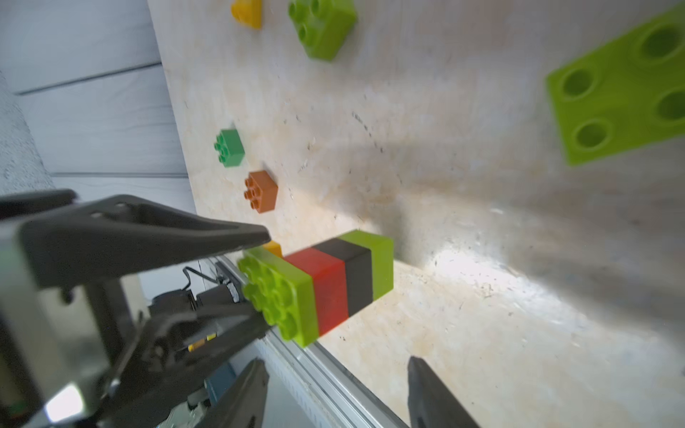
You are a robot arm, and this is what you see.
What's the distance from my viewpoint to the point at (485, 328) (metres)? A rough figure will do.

roughly 0.13 m

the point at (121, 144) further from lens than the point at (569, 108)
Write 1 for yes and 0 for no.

1

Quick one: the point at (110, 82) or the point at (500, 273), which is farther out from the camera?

the point at (110, 82)

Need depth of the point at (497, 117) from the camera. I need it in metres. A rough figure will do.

roughly 0.10 m

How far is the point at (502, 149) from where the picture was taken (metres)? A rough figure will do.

roughly 0.10 m

